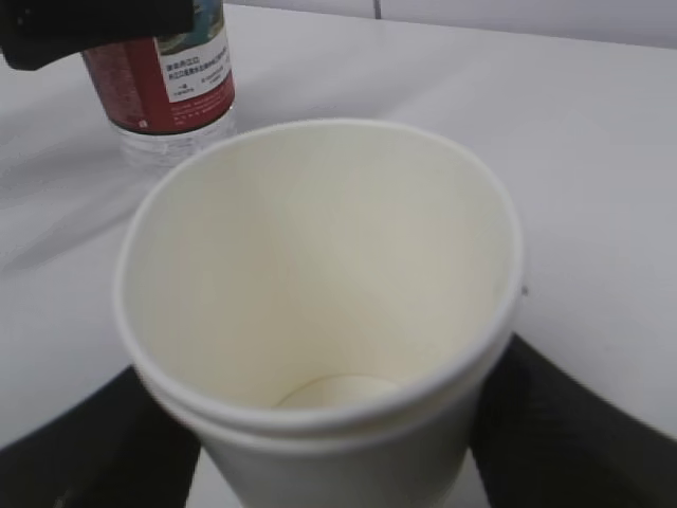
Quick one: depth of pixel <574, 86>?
About 0.310m
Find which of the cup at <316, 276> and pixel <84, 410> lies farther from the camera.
The cup at <316, 276>
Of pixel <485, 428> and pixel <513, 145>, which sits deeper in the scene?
Pixel <513, 145>
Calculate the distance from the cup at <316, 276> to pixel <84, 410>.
About 0.066m
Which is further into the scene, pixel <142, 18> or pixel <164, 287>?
Pixel <142, 18>
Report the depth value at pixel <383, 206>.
About 0.122m
